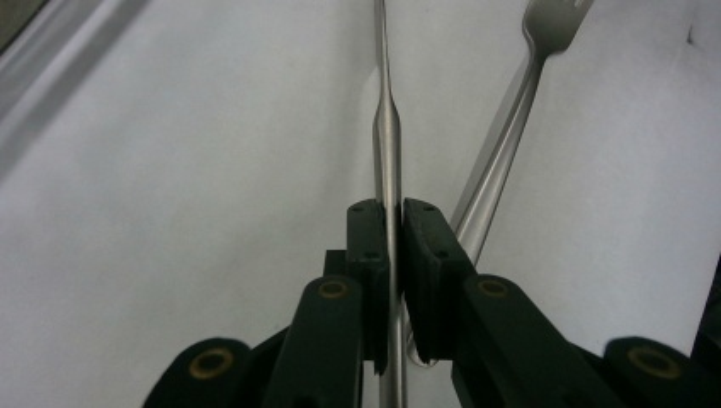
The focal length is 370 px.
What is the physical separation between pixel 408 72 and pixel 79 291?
5.33 inches

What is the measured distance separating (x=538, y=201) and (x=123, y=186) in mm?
149

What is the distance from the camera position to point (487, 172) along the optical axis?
141 mm

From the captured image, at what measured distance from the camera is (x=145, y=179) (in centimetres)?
12.2

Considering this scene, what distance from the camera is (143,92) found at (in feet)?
0.414

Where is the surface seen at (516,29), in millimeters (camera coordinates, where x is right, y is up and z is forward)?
(65, 73, 154)

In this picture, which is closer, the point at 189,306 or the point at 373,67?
the point at 189,306

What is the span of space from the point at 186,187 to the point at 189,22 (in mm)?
61

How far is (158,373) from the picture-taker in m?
0.114

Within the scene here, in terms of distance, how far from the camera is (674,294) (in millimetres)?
145

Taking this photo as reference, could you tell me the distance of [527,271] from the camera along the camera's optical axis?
138mm

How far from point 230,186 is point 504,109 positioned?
10.9 cm

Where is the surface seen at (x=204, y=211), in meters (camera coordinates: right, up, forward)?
(-0.052, -0.002, 0.123)

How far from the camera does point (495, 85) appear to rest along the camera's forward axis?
148mm

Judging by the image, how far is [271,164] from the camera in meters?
0.129

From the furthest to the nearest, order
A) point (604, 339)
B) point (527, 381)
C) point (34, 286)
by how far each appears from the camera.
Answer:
point (604, 339)
point (34, 286)
point (527, 381)

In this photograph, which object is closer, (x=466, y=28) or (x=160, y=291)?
(x=160, y=291)

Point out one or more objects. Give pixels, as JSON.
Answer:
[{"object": "knife", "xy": [388, 145]}]
